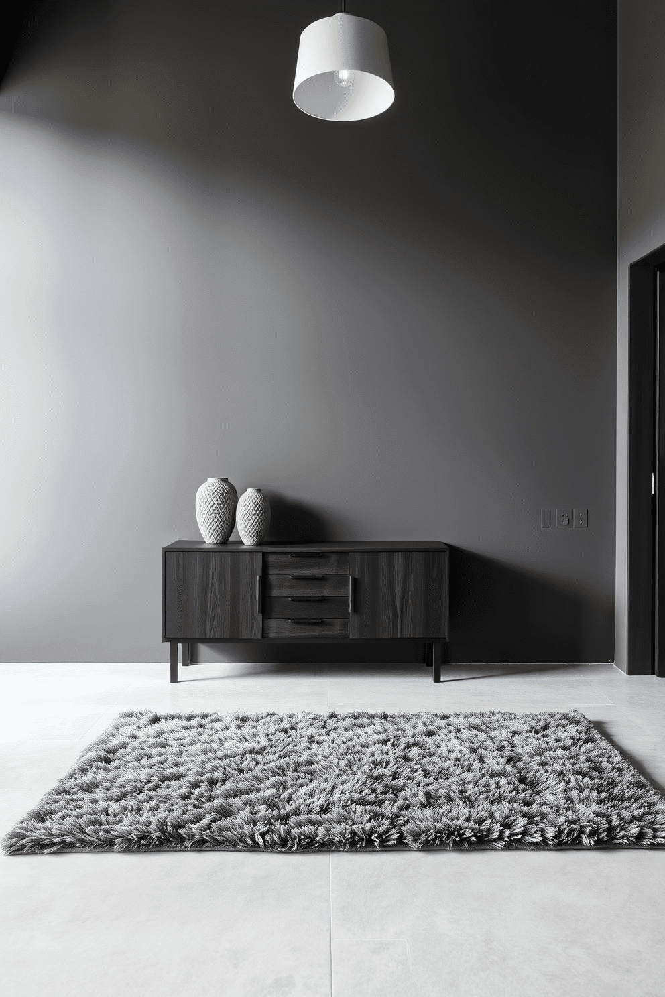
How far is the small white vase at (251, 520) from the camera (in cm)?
353.7
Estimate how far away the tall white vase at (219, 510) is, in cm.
352.9
